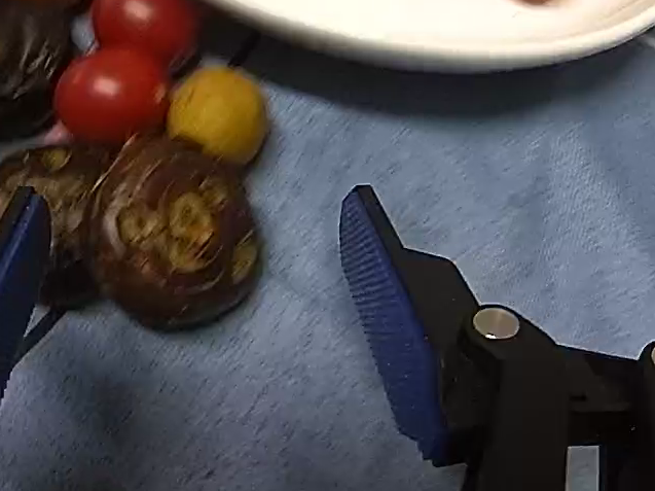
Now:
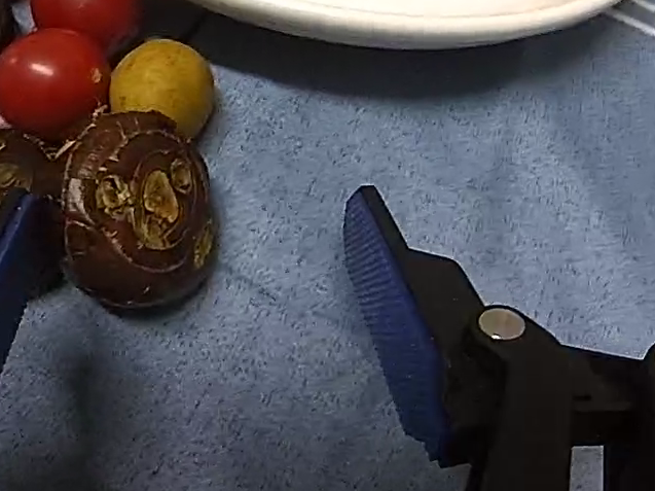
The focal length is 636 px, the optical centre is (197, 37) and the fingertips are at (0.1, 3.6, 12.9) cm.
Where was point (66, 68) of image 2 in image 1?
[128, 86]
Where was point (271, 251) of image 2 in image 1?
[324, 263]
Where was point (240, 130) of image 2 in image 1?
[293, 149]
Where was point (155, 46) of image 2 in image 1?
[207, 68]
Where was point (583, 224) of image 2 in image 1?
[613, 240]
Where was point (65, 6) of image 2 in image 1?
[126, 26]
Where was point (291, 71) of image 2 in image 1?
[340, 93]
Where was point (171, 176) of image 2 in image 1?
[202, 196]
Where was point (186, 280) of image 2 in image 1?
[226, 296]
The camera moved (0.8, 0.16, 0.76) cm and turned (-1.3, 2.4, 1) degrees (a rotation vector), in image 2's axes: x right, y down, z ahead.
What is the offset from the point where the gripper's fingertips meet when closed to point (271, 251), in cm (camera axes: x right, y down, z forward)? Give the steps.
Same point in image 1: (324, 263)
Lens distortion: too large to triangulate
Depth by eye ≈ 14.0 cm
Right of the camera ≈ 1.7 cm
Down from the camera ≈ 4.9 cm
Offset = (right, down, depth) − fingertips = (1.7, 4.9, 14.0) − (0.1, 3.6, 12.9) = (1.6, 1.3, 1.1) cm
Between the fingers? maybe
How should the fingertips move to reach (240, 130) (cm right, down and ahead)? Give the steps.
Same point in image 1: (293, 149)
Lens distortion: too large to triangulate
Depth by eye ≈ 16.2 cm
Right of the camera = (x − centre x) × depth / focal length = (240 − 197) × 16.2 / 636 = 1.1 cm
Down from the camera = (y − centre y) × depth / focal length = (130 − 37) × 16.2 / 636 = 2.4 cm
Offset = (right, down, depth) − fingertips = (1.1, 2.4, 16.2) − (0.1, 3.6, 12.9) = (1.0, -1.2, 3.3) cm
Between the fingers? no
